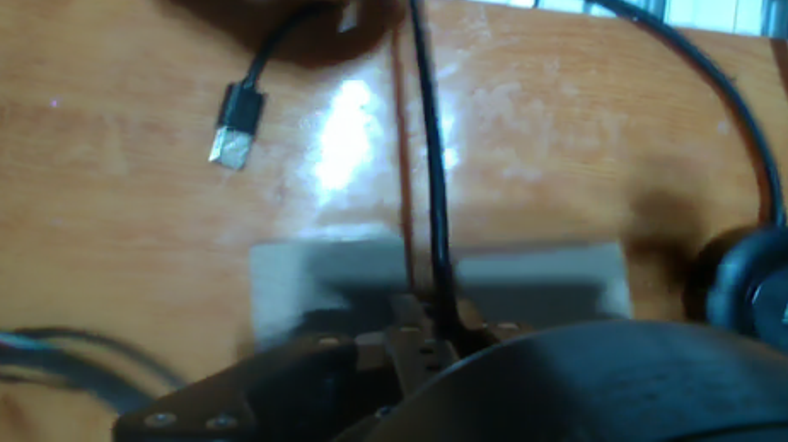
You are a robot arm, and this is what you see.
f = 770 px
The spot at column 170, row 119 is 0 cm above the work surface.
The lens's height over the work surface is 29 cm.
